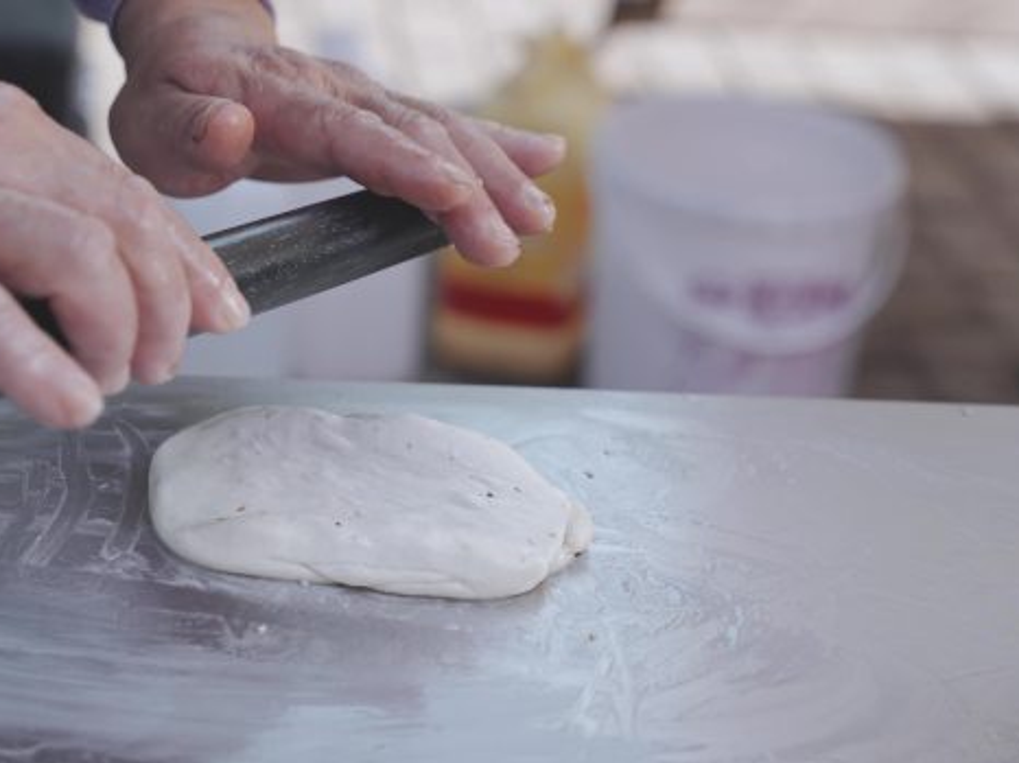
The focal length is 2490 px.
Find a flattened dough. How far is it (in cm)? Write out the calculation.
Location: (361, 503)
Edge pixels: (151, 477), (589, 530)
Size in pixels = sqrt((589 - 151)^2 + (530 - 477)^2) = 441 px
Real size ≈ 19.7 cm
Depth = focal length * real size / size in pixels = 2490 * 19.7 / 441 = 111.2 cm
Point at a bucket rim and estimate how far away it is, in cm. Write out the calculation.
Location: (755, 213)
Edge pixels: (591, 156), (908, 175)
Size in pixels = sqrt((908 - 591)^2 + (175 - 156)^2) = 318 px
Real size ≈ 22.8 cm
Depth = focal length * real size / size in pixels = 2490 * 22.8 / 318 = 178.5 cm
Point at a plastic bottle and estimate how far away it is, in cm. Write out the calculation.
Location: (549, 263)
Edge pixels: (501, 381), (571, 40)
Size in pixels = sqrt((571 - 501)^2 + (381 - 40)^2) = 348 px
Real size ≈ 27.6 cm
Depth = focal length * real size / size in pixels = 2490 * 27.6 / 348 = 197.5 cm
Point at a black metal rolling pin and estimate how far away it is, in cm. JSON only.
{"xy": [243, 252], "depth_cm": 108.0}
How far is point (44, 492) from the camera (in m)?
1.133
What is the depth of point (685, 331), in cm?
180.7
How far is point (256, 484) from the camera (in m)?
1.121
